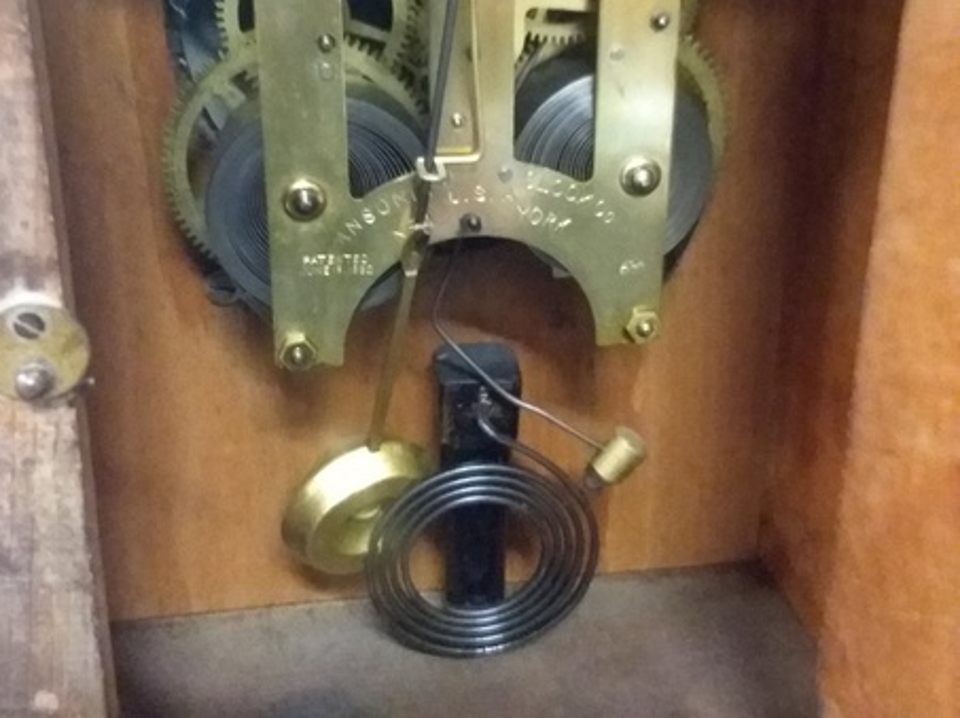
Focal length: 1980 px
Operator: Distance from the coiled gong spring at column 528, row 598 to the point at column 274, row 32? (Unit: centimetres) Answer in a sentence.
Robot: The actual distance between the point at column 274, row 32 and the coiled gong spring at column 528, row 598 is close to 15.7 centimetres.
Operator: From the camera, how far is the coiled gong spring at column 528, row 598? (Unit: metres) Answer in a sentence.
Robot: The camera sees the coiled gong spring at column 528, row 598 at a depth of 0.467 metres.
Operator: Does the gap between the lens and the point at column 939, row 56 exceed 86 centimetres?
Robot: no
